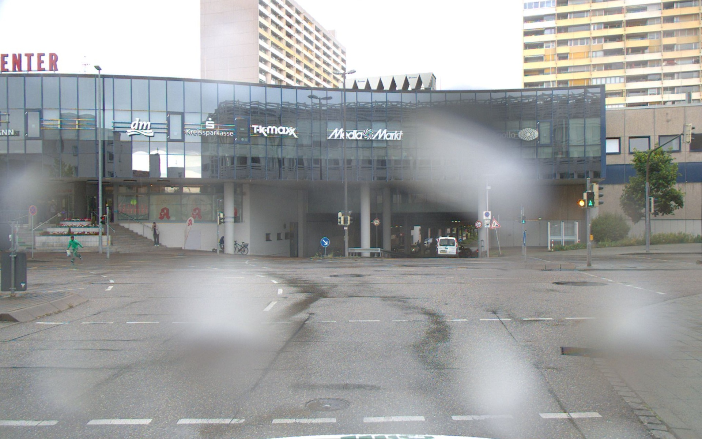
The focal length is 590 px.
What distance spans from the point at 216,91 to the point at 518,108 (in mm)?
23647

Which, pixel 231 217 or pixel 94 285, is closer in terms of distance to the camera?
pixel 94 285

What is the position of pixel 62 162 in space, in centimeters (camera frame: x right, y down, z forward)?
(-2071, -354, 4154)

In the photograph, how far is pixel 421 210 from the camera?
57.5 meters

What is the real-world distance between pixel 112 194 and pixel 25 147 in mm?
8947

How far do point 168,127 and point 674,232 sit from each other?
42718mm

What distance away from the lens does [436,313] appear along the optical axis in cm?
1002

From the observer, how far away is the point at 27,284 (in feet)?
40.2

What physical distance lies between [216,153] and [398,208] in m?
20.7

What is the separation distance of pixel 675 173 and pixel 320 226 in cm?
3556

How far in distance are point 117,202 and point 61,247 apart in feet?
21.4

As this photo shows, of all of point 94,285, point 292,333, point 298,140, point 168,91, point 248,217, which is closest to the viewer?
point 292,333

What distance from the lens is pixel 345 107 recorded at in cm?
4227

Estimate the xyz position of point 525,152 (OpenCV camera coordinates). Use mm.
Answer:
(13560, -4839, 47332)

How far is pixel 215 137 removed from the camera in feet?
143

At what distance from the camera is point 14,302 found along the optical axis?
36.6 feet

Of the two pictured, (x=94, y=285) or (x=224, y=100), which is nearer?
(x=94, y=285)

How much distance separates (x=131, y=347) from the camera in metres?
7.43

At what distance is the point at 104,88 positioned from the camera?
1646 inches

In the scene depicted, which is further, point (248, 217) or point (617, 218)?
point (248, 217)

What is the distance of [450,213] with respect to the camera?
6623 centimetres

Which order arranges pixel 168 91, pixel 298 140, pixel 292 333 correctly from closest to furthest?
pixel 292 333
pixel 168 91
pixel 298 140

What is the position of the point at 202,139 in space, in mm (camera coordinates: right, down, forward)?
(-11333, -5374, 43418)
